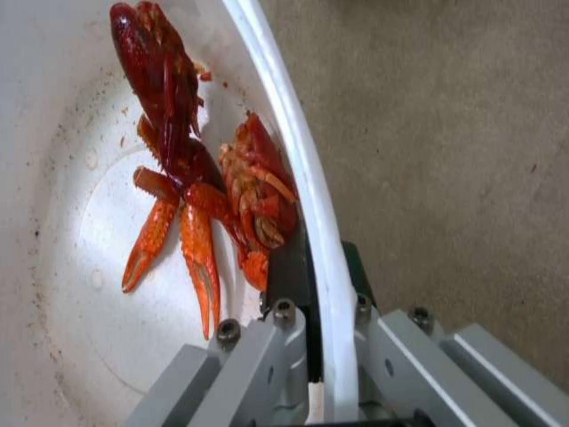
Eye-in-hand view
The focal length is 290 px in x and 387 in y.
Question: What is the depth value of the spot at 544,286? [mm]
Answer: Roughly 608 mm from the viewpoint.

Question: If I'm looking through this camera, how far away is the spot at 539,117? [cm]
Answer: Its depth is about 55.6 cm.

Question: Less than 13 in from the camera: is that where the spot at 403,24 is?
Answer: no

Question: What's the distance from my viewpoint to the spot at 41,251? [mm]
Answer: 206 mm from the camera.

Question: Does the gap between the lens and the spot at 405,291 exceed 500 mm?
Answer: yes

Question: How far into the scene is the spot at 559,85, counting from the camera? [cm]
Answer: Its depth is about 53.7 cm.

